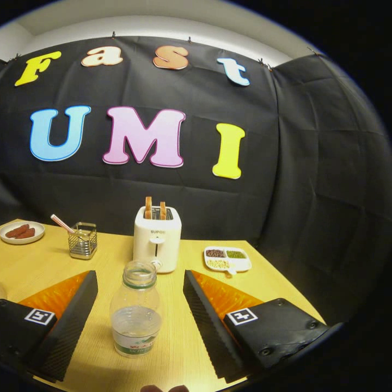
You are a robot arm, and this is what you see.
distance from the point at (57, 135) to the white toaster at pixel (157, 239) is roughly 68.4 centimeters
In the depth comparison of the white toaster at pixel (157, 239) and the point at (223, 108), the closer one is the white toaster at pixel (157, 239).
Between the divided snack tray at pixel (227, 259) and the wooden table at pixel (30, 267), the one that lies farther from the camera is the divided snack tray.
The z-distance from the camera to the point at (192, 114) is 73.3 centimeters.
